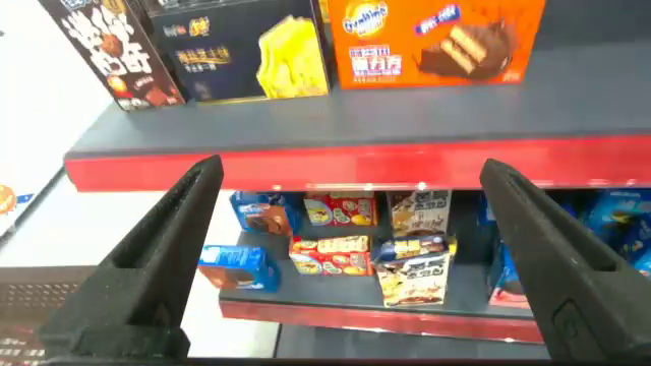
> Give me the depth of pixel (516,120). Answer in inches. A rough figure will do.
approx. 11 inches
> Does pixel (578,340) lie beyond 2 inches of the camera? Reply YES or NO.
YES
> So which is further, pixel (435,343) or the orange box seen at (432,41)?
pixel (435,343)
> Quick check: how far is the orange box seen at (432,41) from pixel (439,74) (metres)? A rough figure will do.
approx. 0.03 metres
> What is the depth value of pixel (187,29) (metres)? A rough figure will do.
approx. 0.31 metres
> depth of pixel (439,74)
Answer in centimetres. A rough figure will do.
approx. 31 centimetres
